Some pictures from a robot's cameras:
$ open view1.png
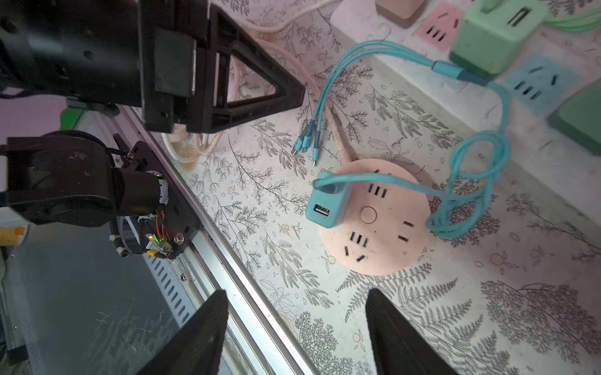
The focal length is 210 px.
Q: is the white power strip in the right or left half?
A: right
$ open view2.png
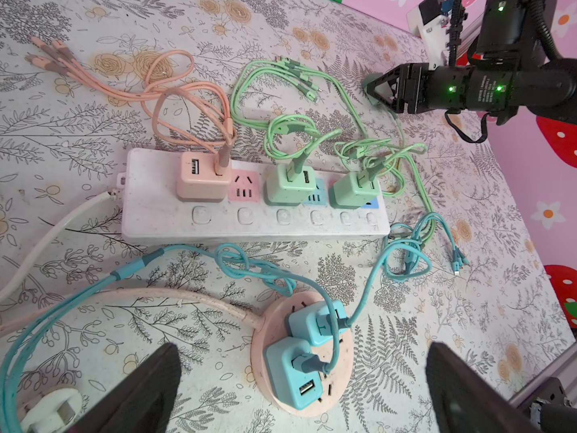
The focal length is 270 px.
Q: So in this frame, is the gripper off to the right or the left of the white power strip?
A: right
